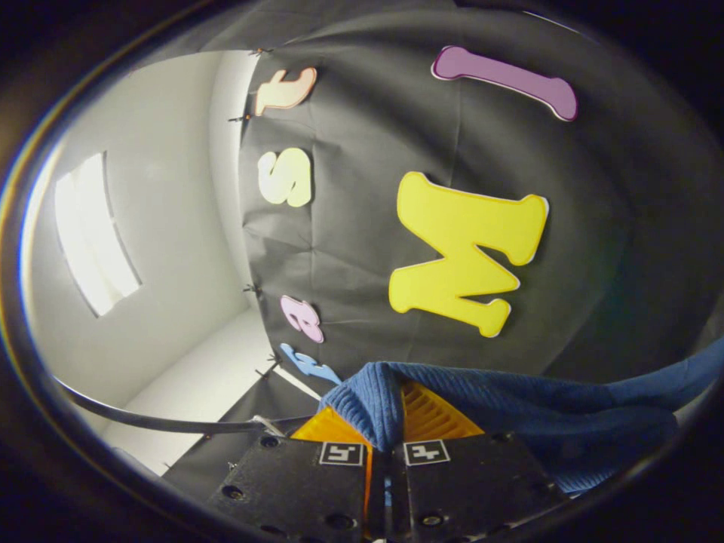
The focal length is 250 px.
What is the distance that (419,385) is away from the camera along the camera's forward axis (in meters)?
0.12

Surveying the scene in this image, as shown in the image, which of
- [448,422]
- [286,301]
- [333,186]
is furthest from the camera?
[286,301]

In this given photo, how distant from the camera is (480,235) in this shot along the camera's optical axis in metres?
0.39

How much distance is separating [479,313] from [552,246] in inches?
8.61

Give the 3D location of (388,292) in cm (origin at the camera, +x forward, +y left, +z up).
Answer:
(57.3, -6.1, -5.6)

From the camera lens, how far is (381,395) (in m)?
0.10

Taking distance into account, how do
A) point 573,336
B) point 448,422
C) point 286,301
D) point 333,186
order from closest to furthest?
point 448,422
point 573,336
point 333,186
point 286,301

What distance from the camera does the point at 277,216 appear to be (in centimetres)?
73.0

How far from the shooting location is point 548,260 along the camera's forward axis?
13.30 inches

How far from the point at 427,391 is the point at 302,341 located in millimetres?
904

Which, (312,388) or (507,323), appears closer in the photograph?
(507,323)

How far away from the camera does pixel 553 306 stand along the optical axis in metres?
0.36

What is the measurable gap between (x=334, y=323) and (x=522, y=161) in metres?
0.70

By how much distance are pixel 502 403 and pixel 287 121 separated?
78.2 cm

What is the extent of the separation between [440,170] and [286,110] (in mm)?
501

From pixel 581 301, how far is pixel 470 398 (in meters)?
0.41

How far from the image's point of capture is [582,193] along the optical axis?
24.9cm

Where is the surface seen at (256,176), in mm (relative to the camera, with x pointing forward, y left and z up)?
(725, 371, 371)

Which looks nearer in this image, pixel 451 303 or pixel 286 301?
pixel 451 303

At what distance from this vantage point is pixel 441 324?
0.52m

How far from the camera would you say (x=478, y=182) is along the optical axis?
1.162ft

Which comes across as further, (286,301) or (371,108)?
(286,301)

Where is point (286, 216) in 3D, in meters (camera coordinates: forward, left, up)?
(0.705, 0.234, 0.190)
